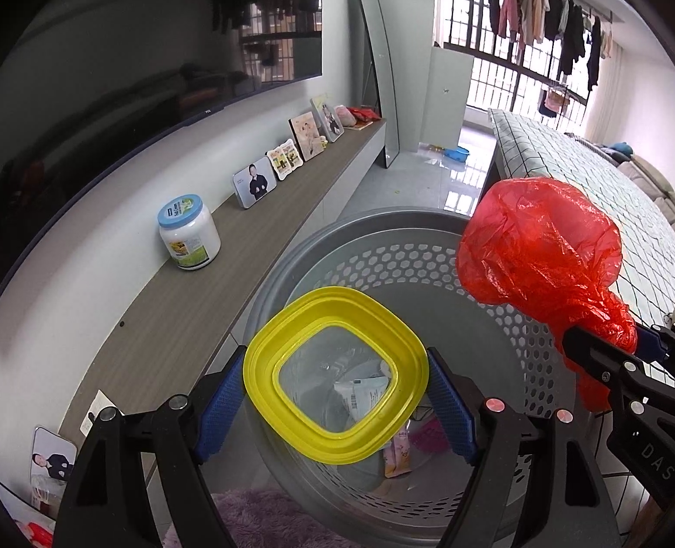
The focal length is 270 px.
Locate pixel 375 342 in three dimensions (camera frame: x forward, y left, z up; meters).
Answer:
(0.125, -0.018, -0.033)

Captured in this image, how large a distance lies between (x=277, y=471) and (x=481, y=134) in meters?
3.775

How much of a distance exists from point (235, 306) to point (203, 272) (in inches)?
5.72

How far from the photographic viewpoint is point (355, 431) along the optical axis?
0.313ft

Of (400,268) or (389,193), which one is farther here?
(389,193)

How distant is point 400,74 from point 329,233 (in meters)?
2.083

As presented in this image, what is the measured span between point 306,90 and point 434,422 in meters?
1.294

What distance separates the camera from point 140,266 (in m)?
0.541

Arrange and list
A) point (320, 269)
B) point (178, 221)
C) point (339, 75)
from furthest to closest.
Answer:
point (339, 75), point (178, 221), point (320, 269)

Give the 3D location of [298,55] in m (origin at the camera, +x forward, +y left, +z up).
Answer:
(0.735, 0.143, 0.815)

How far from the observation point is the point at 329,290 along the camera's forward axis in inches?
5.03

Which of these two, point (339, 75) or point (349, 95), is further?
point (349, 95)

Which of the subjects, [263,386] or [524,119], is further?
[524,119]

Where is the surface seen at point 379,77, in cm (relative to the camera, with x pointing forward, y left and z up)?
(138.1, -27.3, 128.8)

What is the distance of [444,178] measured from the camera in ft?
5.787

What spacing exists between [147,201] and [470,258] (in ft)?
2.239

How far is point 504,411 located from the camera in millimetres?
64

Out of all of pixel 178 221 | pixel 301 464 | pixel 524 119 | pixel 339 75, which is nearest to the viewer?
pixel 301 464

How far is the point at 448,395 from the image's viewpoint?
0.080 metres

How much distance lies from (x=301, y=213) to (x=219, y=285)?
326 mm

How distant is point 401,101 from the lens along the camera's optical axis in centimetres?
174.3

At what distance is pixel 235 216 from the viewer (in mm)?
753

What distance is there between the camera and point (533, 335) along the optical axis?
0.656 feet
